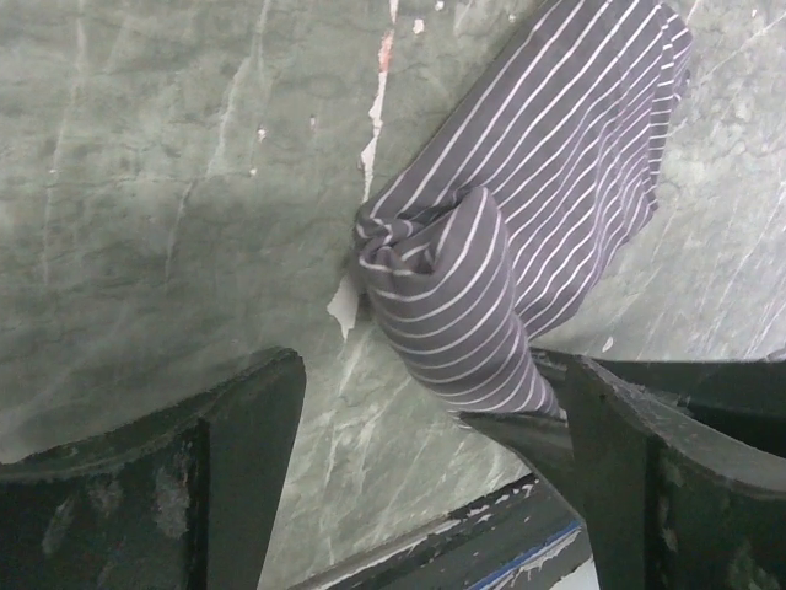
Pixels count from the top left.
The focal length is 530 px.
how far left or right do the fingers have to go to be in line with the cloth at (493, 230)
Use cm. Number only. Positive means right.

+1.7

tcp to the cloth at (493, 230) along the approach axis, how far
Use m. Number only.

0.030

